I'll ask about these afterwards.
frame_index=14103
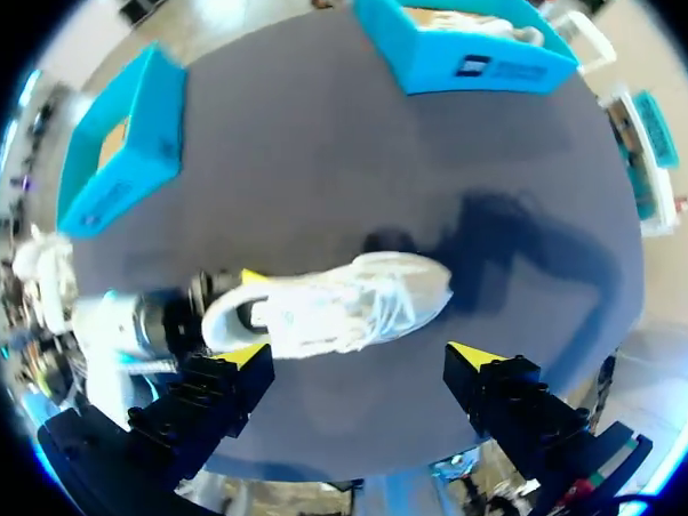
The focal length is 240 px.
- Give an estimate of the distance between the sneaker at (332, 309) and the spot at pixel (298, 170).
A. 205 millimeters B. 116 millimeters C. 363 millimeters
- A
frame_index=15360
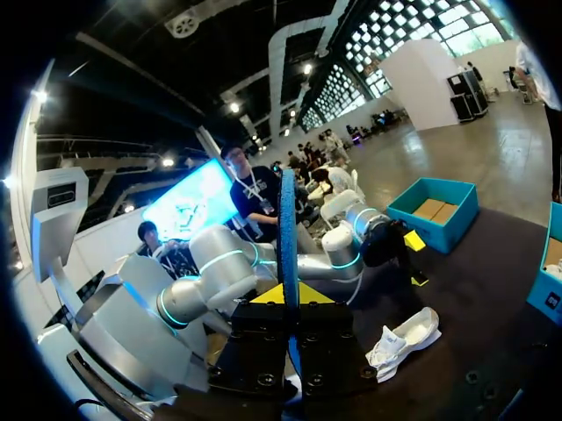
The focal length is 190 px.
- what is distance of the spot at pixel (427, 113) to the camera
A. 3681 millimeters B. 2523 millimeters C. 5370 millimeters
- A
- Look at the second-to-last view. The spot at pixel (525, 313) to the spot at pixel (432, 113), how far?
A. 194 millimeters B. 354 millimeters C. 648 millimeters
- B
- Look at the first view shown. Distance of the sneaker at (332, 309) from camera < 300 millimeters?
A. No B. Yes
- B
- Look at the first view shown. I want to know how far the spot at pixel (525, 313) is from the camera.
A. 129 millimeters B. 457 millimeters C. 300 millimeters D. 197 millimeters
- C
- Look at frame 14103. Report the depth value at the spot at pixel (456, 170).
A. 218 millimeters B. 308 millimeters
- B
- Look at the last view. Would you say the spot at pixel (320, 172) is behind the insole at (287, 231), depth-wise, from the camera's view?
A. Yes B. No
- A
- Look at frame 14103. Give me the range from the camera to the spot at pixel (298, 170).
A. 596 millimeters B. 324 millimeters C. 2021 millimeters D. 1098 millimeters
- B
